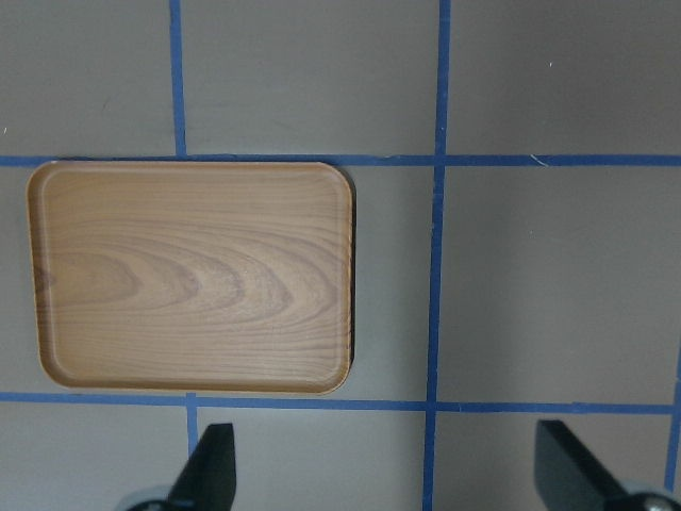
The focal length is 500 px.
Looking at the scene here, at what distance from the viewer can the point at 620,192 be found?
45.9 centimetres

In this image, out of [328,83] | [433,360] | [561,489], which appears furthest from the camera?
[433,360]

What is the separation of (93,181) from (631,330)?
1.758 feet

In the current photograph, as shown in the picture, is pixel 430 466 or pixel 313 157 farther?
pixel 430 466

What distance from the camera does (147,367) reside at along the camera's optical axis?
0.50m

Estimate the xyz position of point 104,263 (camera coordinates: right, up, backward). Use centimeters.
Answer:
(-23.8, -0.9, -48.5)

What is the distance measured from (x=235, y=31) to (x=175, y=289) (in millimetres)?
248

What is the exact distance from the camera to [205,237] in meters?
0.48

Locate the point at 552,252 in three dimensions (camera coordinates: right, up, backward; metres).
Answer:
(0.193, 0.002, -0.471)

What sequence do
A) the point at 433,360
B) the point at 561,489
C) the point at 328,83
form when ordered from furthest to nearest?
the point at 433,360
the point at 328,83
the point at 561,489

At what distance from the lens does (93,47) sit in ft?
1.50

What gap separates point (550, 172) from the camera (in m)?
0.46

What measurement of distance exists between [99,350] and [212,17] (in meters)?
0.34

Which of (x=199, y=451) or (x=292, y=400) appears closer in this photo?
(x=199, y=451)

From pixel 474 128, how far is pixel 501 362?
227 mm

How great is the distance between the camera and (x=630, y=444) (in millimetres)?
496

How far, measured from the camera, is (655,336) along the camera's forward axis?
0.48 metres

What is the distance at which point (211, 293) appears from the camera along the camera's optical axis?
48.6 centimetres

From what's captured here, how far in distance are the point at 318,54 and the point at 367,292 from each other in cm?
22.4

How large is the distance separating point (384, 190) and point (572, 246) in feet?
0.61

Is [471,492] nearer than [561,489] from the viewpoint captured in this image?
No

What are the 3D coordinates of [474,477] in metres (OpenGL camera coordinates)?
(0.128, -0.228, -0.509)

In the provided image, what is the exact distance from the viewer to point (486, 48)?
443mm
